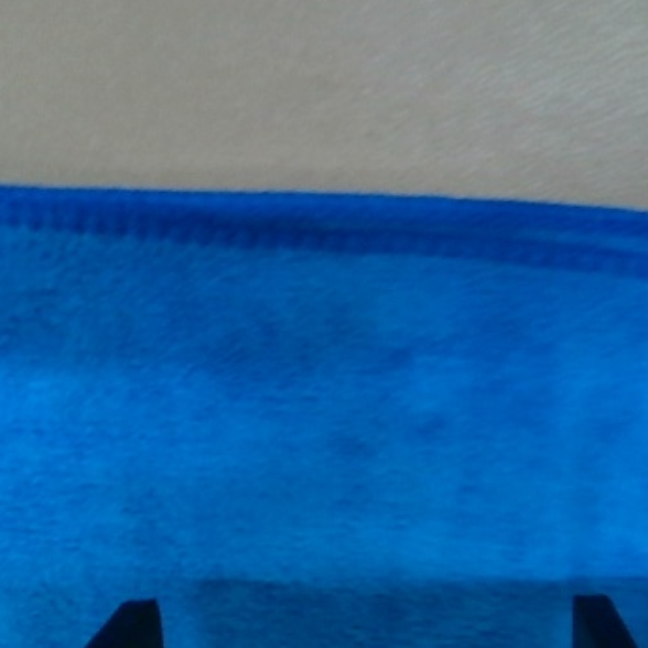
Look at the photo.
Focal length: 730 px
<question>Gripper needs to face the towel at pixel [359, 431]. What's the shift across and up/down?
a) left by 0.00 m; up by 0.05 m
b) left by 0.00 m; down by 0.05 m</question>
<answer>a</answer>
